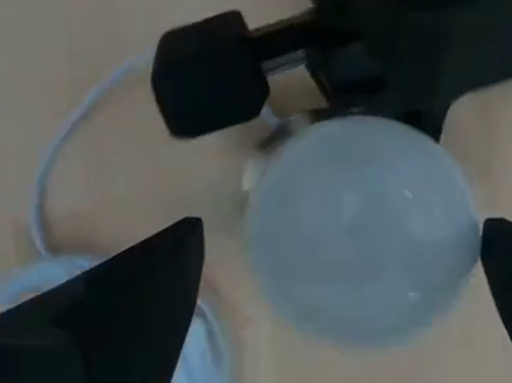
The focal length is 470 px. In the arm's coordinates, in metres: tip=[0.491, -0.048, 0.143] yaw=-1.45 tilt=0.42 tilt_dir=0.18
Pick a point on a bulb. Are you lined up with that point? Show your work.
Bulb: pixel (359, 229)
Spot straight below the gripper: (344, 231)
Error right in the picture ≈ 0.003 m
Error up in the picture ≈ 0.001 m
Picture right, in the arm's axes = (cos(yaw), sin(yaw)) = (cos(-1.45), sin(-1.45)) = (0.121, -0.993)
Picture up, in the arm's axes = (-sin(yaw), cos(yaw)) = (0.993, 0.121)
Move = error right × picture right + error up × picture up = 0.003 × (0.121, -0.993) + 0.001 × (0.993, 0.121) = (0.001, -0.003) m
Target = tip + move = (0.491, -0.048) + (0.001, -0.003) = (0.492, -0.051) m
Length of the move = √(0.001² + (-0.003)²) = 0.003 m
Lined up (within 0.02 m)? 0.003 < 0.02, so yes
